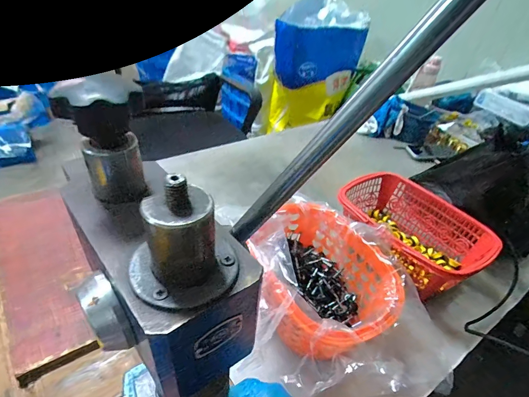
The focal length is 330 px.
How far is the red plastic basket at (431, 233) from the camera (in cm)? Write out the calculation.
Edges: (367, 173), (464, 280)
Physical size ≈ 29.1 cm
Size in pixels = √((464 − 367)² + (280 − 173)²) = 144 px
Distance = focal length × physical size ÷ size in pixels = 330 × 29.1 ÷ 144 = 66.7 cm
